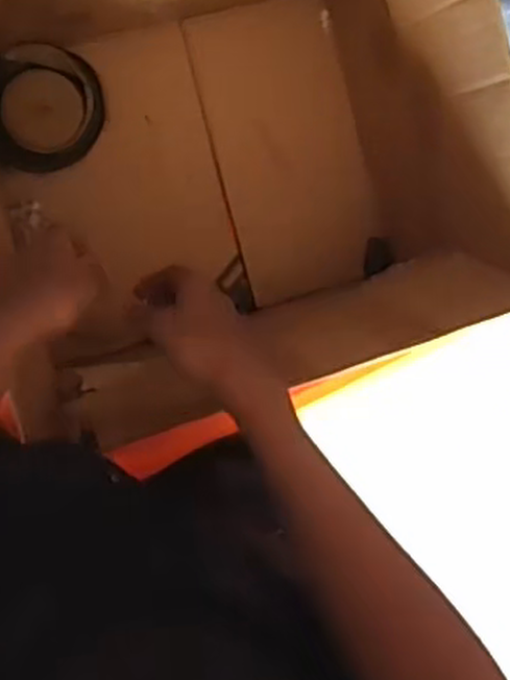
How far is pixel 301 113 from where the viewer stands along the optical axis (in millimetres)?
936

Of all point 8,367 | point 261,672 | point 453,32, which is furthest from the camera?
point 453,32

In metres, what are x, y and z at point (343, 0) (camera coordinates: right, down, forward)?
(0.102, -0.388, 0.901)

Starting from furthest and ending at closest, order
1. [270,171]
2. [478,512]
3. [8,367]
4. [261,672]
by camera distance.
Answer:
[478,512] → [270,171] → [8,367] → [261,672]

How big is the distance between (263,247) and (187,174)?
0.122 meters

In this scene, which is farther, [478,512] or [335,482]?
[478,512]

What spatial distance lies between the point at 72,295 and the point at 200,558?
17.4 cm

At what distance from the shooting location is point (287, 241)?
3.123 ft

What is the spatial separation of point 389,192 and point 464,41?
28.1 cm

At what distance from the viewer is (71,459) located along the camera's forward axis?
1.610ft

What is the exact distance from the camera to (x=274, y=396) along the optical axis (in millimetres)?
537

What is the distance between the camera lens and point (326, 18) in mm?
922

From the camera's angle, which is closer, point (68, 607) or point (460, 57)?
point (68, 607)

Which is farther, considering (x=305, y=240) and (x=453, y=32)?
(x=305, y=240)

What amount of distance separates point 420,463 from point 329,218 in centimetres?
97.1

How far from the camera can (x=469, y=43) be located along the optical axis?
0.672 metres

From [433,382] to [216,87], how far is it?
1014 millimetres

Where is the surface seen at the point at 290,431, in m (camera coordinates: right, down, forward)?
(0.021, 0.052, 0.525)

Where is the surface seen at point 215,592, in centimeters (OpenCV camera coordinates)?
(-2.2, 13.0, 46.8)

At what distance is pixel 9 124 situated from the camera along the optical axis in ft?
2.660

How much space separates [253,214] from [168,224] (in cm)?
10.0

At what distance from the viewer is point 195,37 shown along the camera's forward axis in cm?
89.7

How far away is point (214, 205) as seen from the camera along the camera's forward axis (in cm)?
94.1
